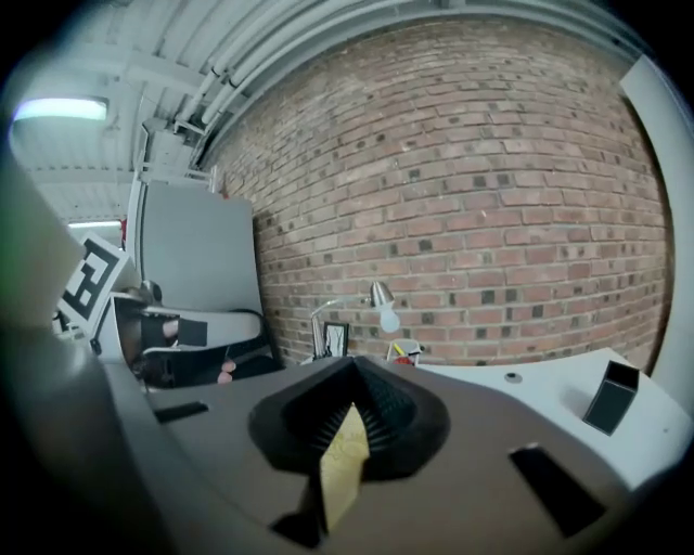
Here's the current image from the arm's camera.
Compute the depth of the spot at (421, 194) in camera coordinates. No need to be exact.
46 cm

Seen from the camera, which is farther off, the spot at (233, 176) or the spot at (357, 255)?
the spot at (233, 176)

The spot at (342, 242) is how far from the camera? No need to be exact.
60 cm

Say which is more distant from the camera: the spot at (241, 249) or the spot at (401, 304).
the spot at (241, 249)

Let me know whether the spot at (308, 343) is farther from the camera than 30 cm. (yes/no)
yes

